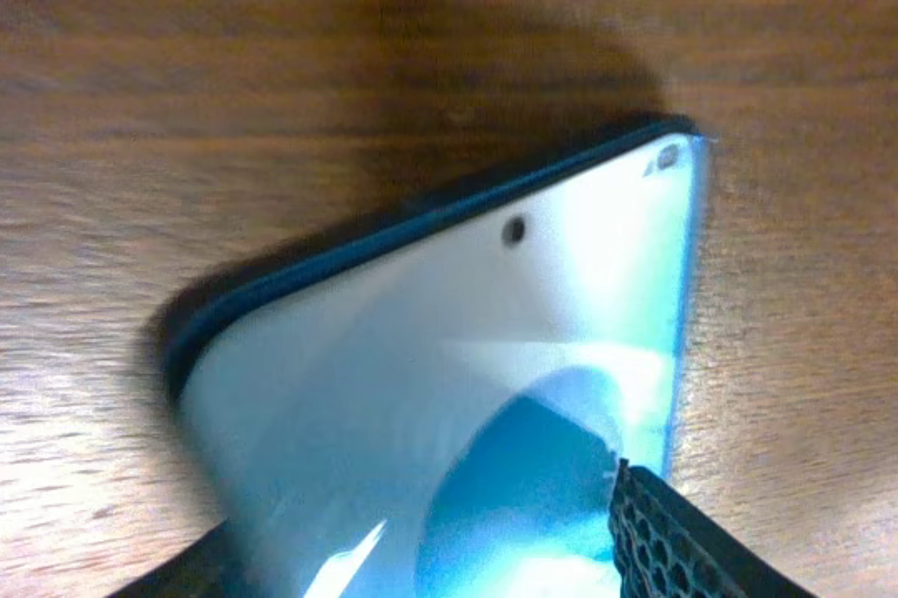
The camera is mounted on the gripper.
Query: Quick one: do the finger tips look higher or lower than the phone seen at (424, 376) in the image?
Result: lower
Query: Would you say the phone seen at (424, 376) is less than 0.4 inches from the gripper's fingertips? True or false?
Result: false
